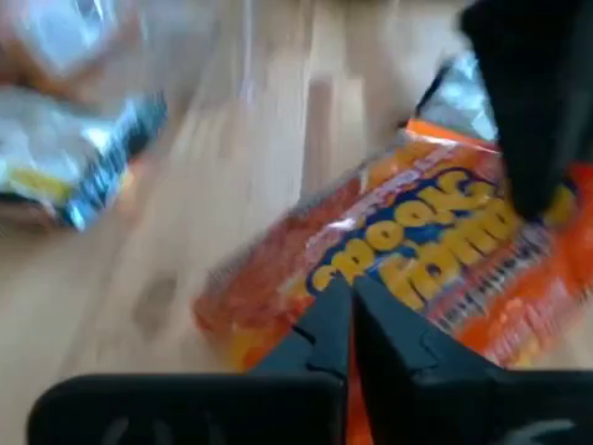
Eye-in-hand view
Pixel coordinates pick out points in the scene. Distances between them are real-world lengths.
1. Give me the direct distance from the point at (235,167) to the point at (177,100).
approx. 0.091 m
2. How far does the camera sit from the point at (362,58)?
approx. 0.358 m
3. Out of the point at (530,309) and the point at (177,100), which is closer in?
the point at (530,309)
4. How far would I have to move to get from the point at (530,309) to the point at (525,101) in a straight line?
approx. 0.065 m
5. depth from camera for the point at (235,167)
approx. 0.256 m
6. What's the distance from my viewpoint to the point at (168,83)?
approx. 0.321 m
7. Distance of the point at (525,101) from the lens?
approx. 0.123 m
